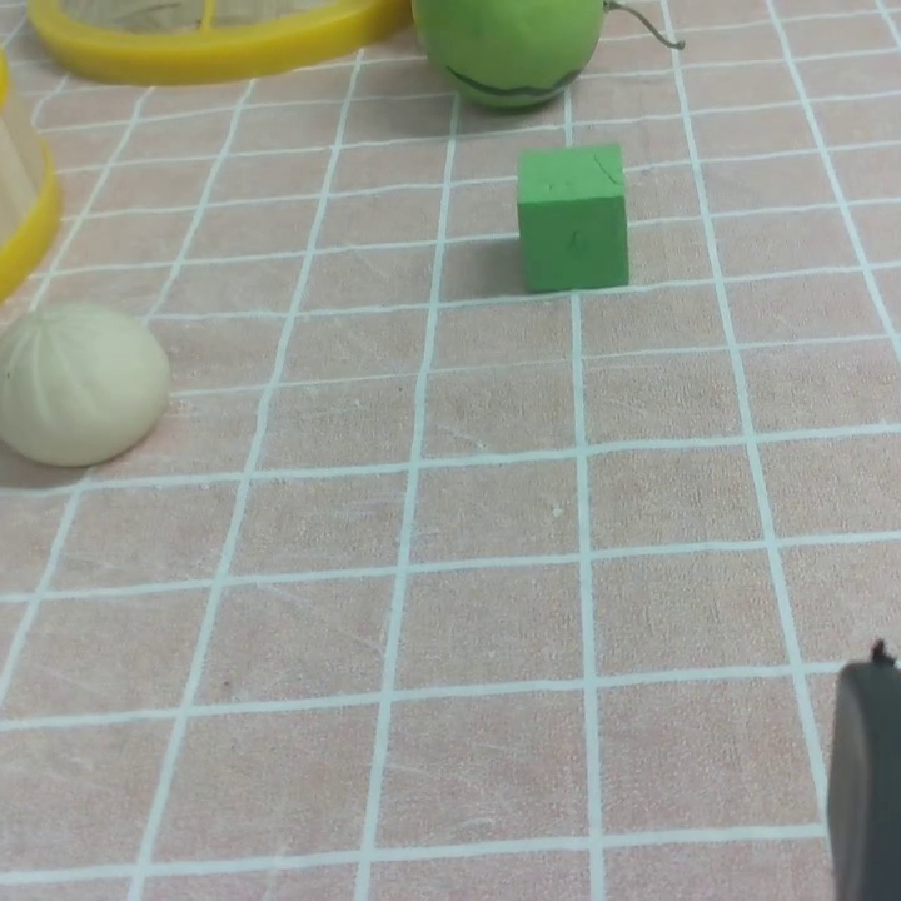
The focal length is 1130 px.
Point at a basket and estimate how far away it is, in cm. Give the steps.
Location: (127, 41)
Edge pixels: (43, 42), (372, 42)
Apparent size = 372 − 43 = 329 px
Physical size ≈ 15.9 cm
Distance from the camera = focal length × physical size / apparent size = 1130 × 15.9 / 329 = 54.6 cm
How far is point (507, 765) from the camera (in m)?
0.253
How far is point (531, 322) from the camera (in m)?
0.370
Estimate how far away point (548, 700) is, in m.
0.264
